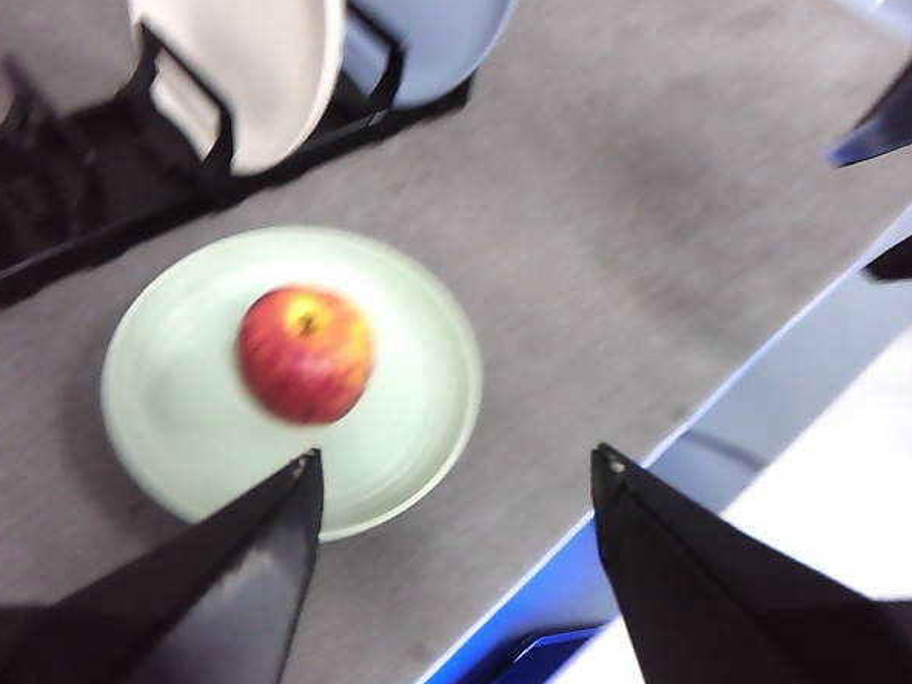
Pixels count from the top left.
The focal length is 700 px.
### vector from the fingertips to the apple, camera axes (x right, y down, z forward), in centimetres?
[-7.6, -1.4, 21.6]

